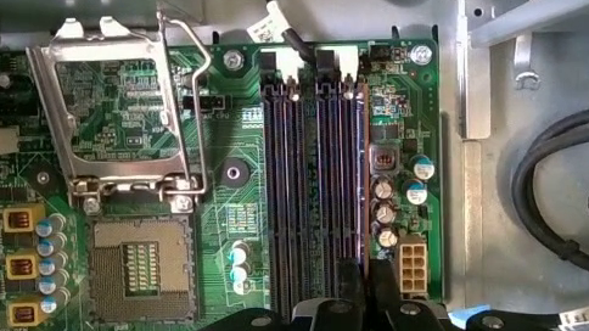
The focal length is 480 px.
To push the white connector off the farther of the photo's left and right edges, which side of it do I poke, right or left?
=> right
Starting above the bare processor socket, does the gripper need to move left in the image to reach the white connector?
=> no
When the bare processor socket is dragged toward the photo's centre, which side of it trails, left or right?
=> left
